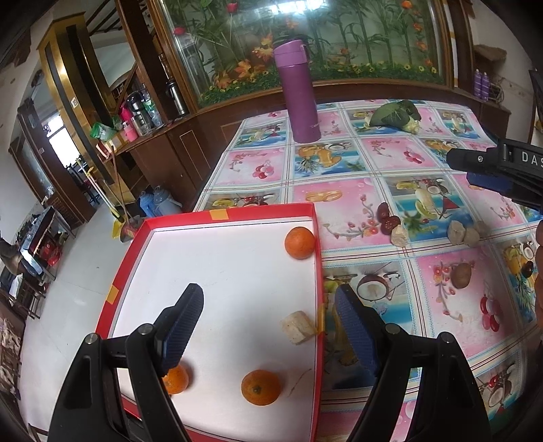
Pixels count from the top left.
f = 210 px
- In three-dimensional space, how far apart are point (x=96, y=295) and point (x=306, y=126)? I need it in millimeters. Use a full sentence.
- Measured in 3D, the distance from point (x=96, y=295) to point (x=306, y=126) is 2084 mm.
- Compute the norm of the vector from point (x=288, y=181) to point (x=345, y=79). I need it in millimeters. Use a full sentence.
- A string stretched from point (x=288, y=181) to point (x=345, y=79) would measure 1112 mm.
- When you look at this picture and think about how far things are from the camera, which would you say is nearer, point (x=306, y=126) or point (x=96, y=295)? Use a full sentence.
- Comparing point (x=306, y=126) and point (x=96, y=295), the smaller distance from the camera belongs to point (x=306, y=126).
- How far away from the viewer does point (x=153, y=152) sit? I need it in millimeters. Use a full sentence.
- Looking through the camera, point (x=153, y=152) is about 1291 mm away.
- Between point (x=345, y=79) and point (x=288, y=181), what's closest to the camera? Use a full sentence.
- In the comparison between point (x=345, y=79) and point (x=288, y=181), the closer to the camera is point (x=288, y=181).
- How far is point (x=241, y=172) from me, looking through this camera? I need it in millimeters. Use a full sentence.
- Seen from the camera, point (x=241, y=172) lies at a depth of 391 mm.
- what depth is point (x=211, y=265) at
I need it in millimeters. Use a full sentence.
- The camera is separated from point (x=211, y=265) by 247 mm.
